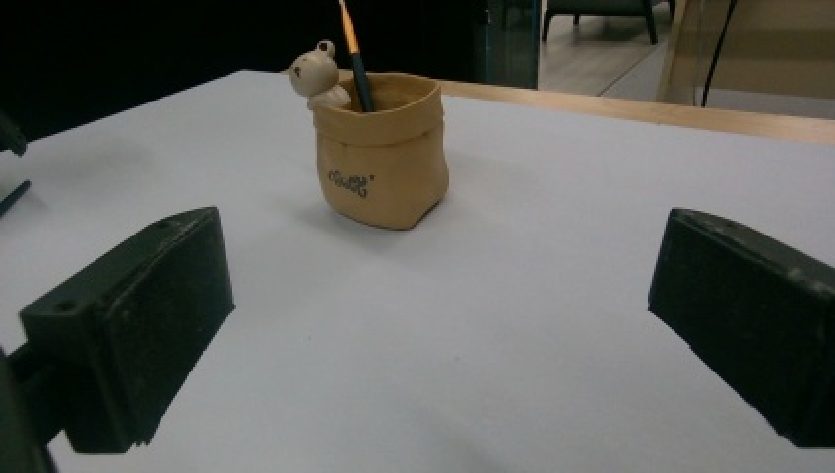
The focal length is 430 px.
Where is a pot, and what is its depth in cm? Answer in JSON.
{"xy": [381, 160], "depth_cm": 23.8}
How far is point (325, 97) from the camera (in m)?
0.240
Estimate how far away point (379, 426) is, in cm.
16.3
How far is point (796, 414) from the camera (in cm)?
6.3
